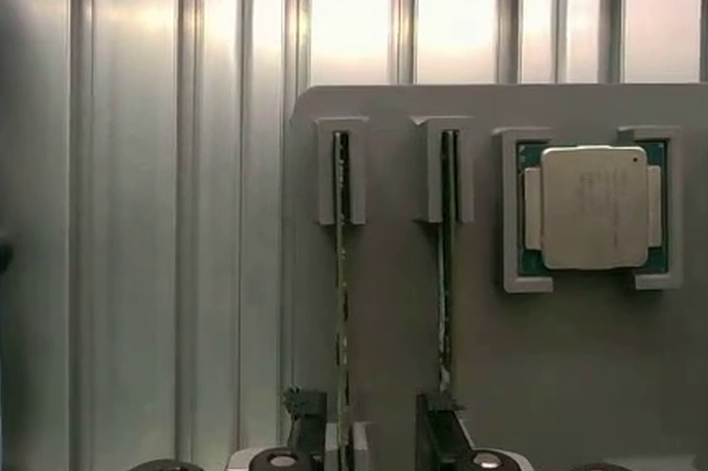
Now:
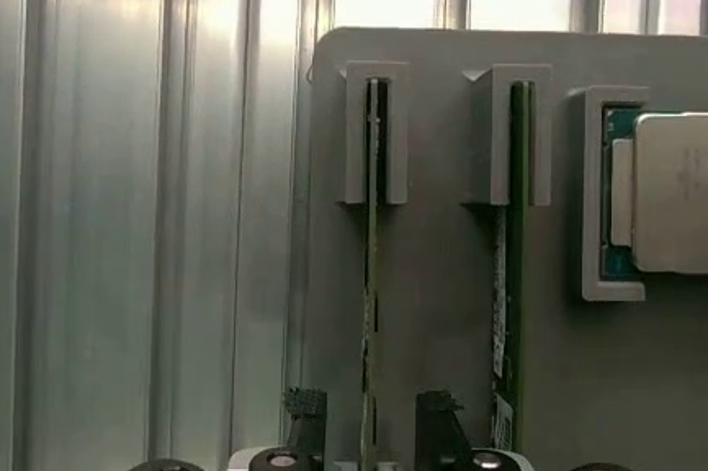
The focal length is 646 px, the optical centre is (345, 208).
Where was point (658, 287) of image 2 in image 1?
[564, 280]
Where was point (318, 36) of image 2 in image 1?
[298, 91]
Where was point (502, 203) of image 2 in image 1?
[438, 221]
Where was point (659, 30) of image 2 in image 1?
[566, 73]
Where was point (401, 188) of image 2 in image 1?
[361, 213]
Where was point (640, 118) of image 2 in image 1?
[544, 152]
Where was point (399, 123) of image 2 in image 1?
[358, 163]
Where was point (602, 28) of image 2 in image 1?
[521, 72]
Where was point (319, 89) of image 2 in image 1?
[298, 134]
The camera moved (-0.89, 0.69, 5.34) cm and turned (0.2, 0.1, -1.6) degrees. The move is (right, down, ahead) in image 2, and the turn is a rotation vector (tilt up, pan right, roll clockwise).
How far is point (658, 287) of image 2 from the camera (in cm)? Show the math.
Same point in image 1: (564, 280)
Lens distortion: small
Without the rotation = (564, 280) rotated by (-0.2, -0.1, 1.6) degrees = (561, 288)
Disparity in x = 561 − 658 = -97 px
Pixels from centre = 561 − 345 = 216 px
Depth = (focal length × move right − pixels from centre × move ahead) / disparity = (646 × (-0.89) − 216 × 5.34) / (-97) = (-574.94 − 1153.44) / (-97) = -1728.38 / (-97) = 17.8 cm
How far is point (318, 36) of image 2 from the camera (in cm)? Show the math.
Same point in image 1: (298, 91)
Lens distortion: small
Without the rotation = (298, 91) rotated by (-0.2, -0.1, 1.6) degrees = (300, 92)
Disparity in y = 92 − 36 = 56 px
Pixels from centre = 92 − 208 = -116 px
Depth = (focal length × move down − pixels from centre × move ahead) / disparity = (646 × 0.69 − (-116) × 5.34) / 56 = (445.74 − (-619.44)) / 56 = 1065.18 / 56 = 19.0 cm
